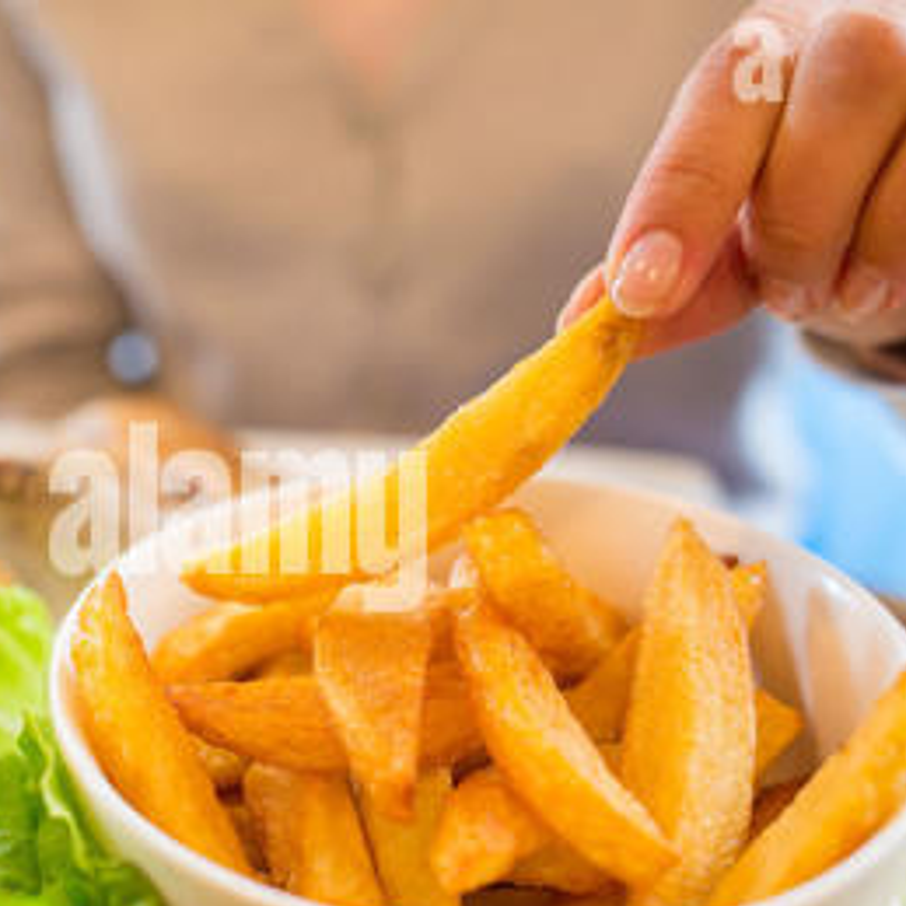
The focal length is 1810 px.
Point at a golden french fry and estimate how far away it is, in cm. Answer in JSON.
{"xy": [432, 477], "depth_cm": 28.7}
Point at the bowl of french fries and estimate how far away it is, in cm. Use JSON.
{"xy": [501, 746], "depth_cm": 26.4}
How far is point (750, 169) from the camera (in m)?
0.306
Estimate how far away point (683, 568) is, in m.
0.296
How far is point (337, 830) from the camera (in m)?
0.272
